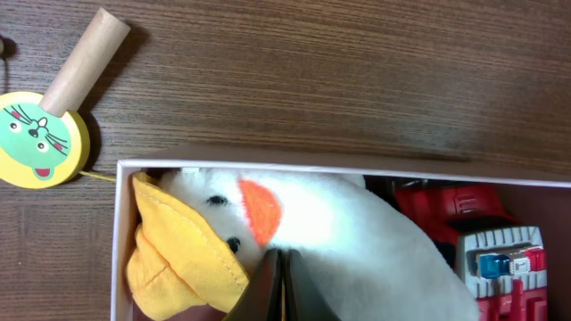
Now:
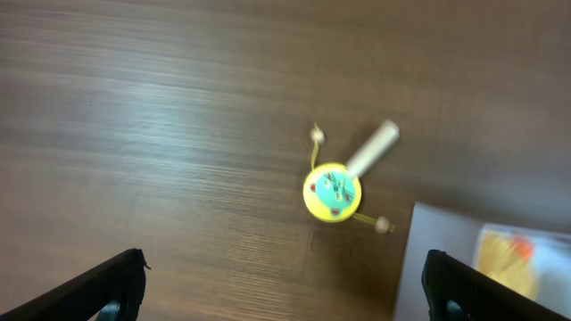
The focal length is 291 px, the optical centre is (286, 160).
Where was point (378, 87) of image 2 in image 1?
out of view
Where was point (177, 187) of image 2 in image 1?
out of view
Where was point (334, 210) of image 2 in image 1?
[40, 170]
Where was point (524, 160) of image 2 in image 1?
[346, 60]
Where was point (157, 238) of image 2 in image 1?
out of view
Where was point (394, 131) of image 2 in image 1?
[111, 21]
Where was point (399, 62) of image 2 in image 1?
out of view
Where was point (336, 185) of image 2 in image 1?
[33, 128]
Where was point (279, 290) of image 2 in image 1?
out of view
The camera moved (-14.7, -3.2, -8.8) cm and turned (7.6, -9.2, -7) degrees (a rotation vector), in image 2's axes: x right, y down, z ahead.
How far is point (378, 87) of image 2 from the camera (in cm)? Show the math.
Match in image 1: out of view, so can't triangulate
Estimated depth ≈ 26.8 cm
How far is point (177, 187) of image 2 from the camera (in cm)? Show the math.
Match in image 1: out of view, so can't triangulate
Estimated depth ≈ 27.0 cm
